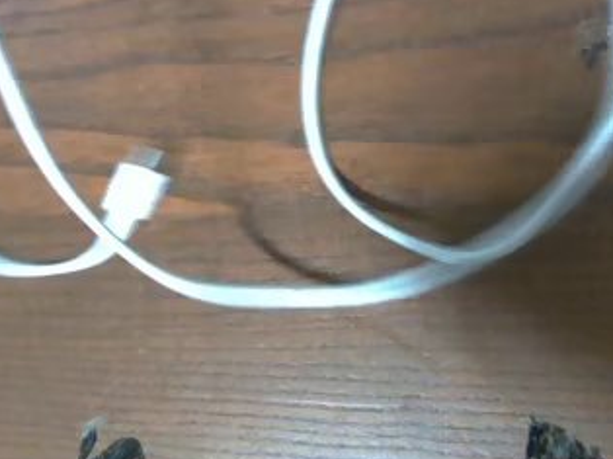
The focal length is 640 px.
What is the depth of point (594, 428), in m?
0.16
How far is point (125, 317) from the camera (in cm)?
20.5
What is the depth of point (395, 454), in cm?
17.5
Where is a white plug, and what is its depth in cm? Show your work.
Position in the image: (137, 188)
Opposite edges: (111, 230), (158, 150)
Apparent size = sqrt((158 - 111)^2 + (230 - 150)^2) = 93 px
Real size: about 3.0 cm
Distance = focal length * real size / apparent size = 640 * 3.0 / 93 = 20.6 cm
